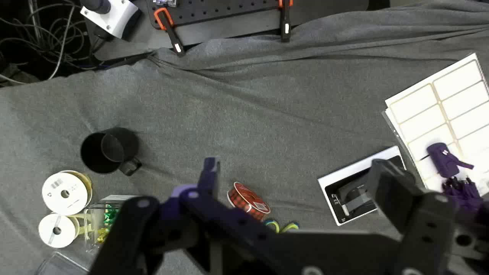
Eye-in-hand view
| width of the tape roll at (65, 192) in scene | 9.9 centimeters. |
| depth to the tape roll at (65, 192) | 63.3 centimeters. |
